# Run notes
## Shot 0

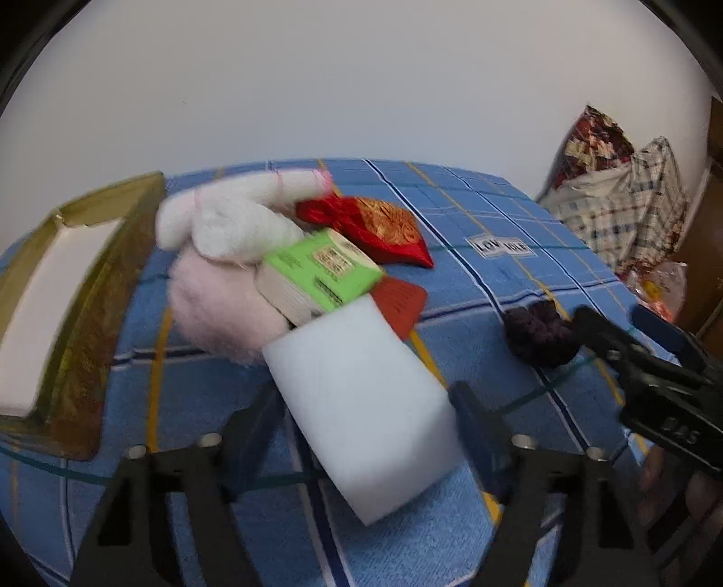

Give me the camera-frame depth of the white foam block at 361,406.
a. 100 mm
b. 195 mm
a. 100 mm
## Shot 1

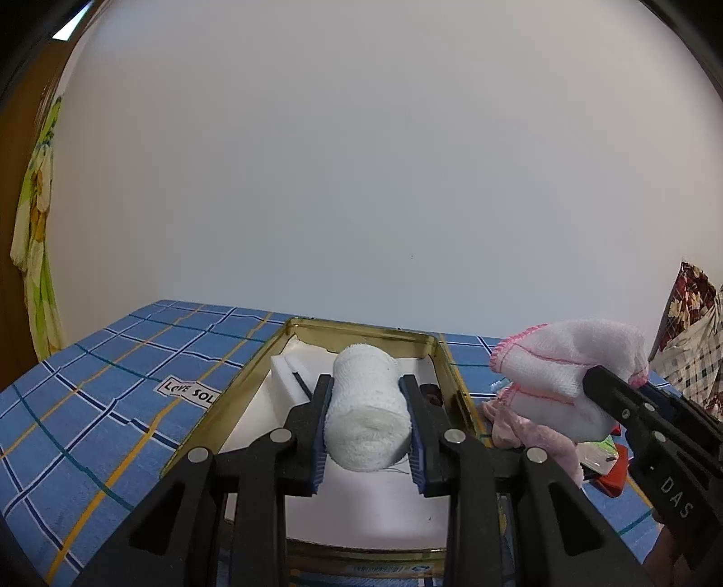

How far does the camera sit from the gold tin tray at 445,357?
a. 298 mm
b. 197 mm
a. 298 mm
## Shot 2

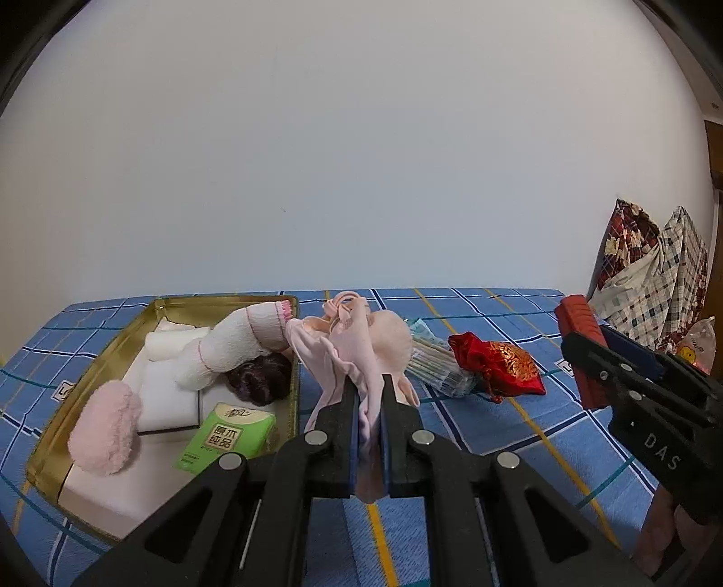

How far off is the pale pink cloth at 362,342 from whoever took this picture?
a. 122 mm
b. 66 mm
a. 122 mm
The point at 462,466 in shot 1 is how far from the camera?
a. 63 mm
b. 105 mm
a. 63 mm
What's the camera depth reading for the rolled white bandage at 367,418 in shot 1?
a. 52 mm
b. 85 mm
b. 85 mm
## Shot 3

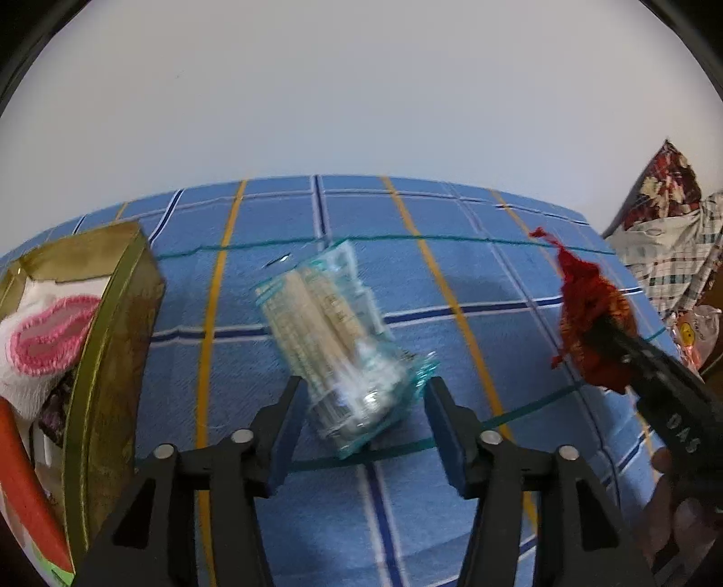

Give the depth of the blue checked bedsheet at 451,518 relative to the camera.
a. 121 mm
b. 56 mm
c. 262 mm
a. 121 mm
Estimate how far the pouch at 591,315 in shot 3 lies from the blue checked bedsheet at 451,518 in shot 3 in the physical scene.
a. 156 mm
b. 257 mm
a. 156 mm
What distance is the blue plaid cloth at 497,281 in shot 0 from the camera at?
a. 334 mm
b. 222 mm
b. 222 mm
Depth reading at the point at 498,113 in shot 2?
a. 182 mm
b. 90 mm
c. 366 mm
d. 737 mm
c. 366 mm
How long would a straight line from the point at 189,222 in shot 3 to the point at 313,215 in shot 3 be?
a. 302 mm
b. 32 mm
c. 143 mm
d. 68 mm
c. 143 mm
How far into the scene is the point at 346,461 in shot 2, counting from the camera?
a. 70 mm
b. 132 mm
a. 70 mm
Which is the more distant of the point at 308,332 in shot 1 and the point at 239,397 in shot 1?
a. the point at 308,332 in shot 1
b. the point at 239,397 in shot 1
a. the point at 308,332 in shot 1
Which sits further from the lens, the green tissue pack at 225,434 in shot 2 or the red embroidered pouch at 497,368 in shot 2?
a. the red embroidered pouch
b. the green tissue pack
a. the red embroidered pouch
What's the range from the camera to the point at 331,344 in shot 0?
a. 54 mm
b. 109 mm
b. 109 mm
